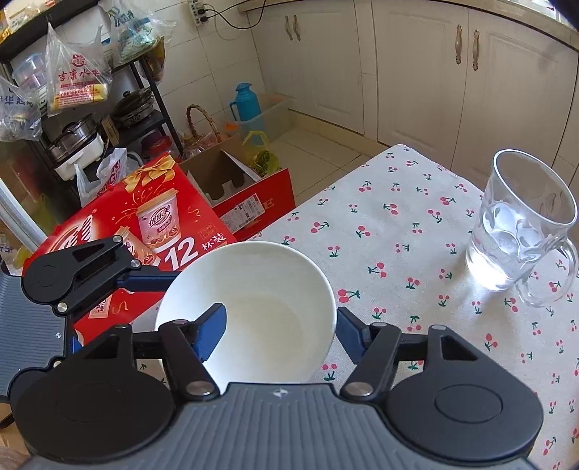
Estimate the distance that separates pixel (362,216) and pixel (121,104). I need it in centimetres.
124.8 cm

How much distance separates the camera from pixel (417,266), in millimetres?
207 mm

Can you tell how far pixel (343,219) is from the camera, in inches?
10.0 in

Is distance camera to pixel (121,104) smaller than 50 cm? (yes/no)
no

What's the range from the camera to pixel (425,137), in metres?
0.887 m

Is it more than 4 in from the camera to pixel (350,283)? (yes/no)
yes

